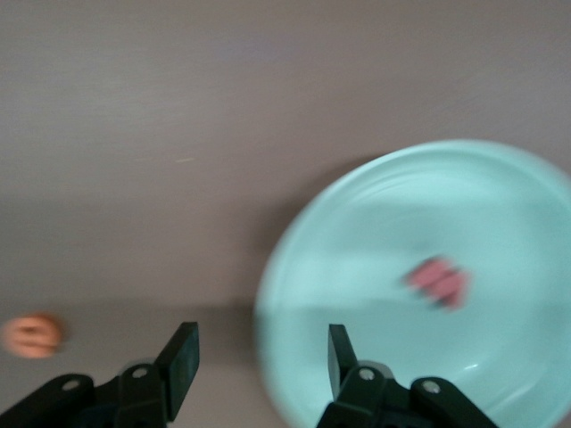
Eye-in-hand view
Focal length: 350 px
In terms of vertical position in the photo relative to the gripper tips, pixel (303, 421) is further down.
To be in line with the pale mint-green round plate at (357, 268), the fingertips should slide 5cm to the right.
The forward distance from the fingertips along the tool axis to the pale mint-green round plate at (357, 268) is 4cm.
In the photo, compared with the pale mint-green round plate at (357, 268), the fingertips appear lower.
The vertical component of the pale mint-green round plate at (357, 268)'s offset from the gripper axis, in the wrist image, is 2cm up.
